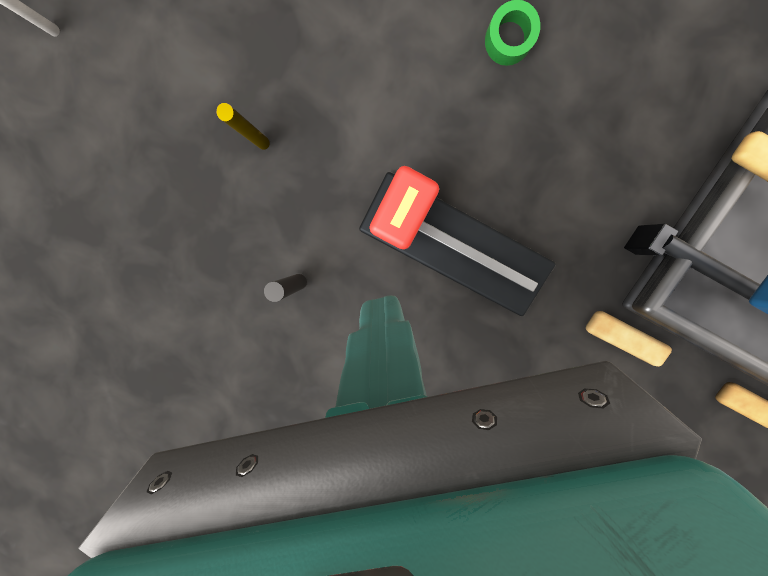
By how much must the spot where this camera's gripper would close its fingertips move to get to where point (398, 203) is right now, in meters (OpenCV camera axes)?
(0.009, -0.064, 0.011)

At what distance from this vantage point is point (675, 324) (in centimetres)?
20.4

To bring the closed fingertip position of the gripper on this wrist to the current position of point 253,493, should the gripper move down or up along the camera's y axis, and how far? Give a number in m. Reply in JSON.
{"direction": "down", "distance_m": 0.025}

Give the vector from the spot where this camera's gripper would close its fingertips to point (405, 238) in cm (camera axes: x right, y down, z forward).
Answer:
(1.3, -4.4, 1.4)

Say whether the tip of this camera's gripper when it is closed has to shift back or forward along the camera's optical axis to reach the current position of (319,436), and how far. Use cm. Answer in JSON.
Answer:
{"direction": "back", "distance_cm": 9.1}

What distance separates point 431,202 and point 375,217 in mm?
35

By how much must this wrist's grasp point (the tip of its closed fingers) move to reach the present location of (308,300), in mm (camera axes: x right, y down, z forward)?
(-63, -4, 79)

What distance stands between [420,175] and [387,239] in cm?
4.2

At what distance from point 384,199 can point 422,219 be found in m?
0.026

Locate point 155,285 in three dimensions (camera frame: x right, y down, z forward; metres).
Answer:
(-0.192, -0.002, 0.232)

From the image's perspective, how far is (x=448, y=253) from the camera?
215 millimetres

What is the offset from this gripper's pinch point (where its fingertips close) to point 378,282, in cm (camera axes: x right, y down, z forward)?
(-0.4, -1.9, 7.5)

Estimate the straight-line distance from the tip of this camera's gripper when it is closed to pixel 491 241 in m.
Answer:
0.114

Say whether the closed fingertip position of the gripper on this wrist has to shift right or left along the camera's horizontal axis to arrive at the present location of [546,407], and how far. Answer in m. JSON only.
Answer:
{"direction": "right", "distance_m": 0.032}

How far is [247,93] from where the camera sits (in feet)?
0.681

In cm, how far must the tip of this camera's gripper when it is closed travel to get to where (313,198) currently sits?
12.1

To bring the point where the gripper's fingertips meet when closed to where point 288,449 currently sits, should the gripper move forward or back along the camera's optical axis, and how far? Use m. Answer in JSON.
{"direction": "back", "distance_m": 0.092}

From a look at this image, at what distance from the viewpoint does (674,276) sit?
0.650 feet

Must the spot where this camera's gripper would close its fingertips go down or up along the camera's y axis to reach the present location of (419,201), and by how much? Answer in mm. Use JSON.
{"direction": "up", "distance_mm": 65}

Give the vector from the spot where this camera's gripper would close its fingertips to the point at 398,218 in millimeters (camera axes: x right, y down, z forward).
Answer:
(9, -55, 13)
